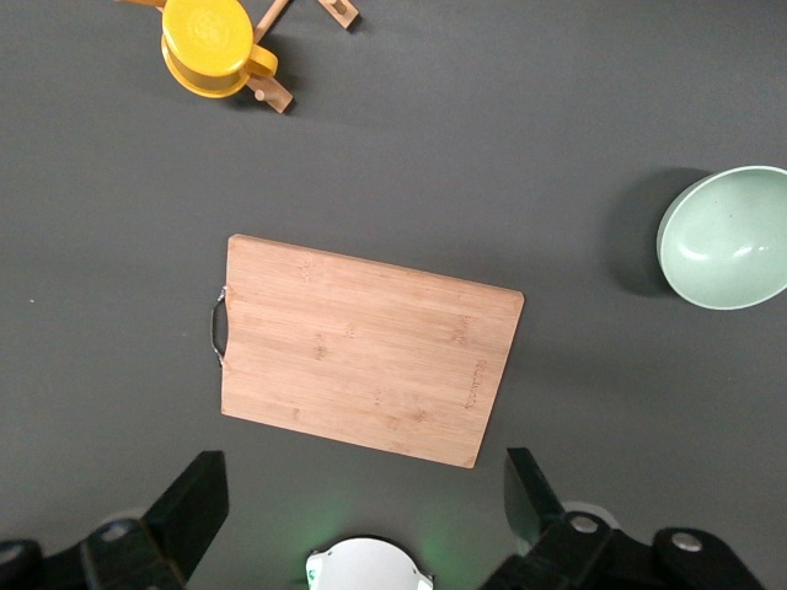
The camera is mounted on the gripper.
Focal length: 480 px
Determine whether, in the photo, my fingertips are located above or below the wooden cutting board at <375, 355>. Below.
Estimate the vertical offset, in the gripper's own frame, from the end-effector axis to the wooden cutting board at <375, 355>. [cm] Down 3.8 centimetres.
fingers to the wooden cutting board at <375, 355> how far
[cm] Roughly 39.5 centimetres.
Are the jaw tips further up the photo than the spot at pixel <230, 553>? Yes.
